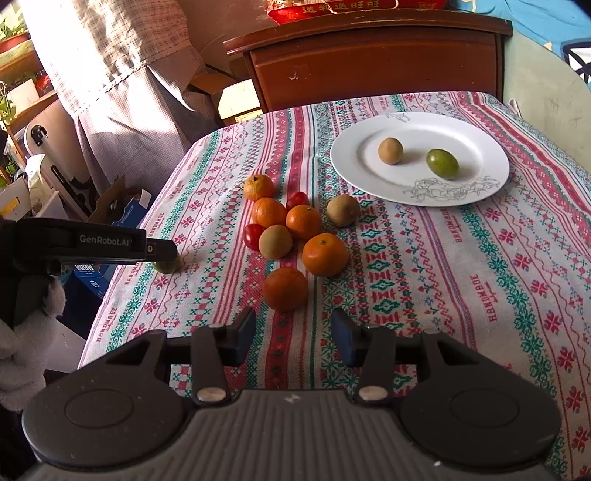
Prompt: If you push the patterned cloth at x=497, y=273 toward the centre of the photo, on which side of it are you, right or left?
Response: right

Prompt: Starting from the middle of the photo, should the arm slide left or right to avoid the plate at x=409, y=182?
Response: left

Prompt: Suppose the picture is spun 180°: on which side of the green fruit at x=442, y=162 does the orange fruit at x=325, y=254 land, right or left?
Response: right

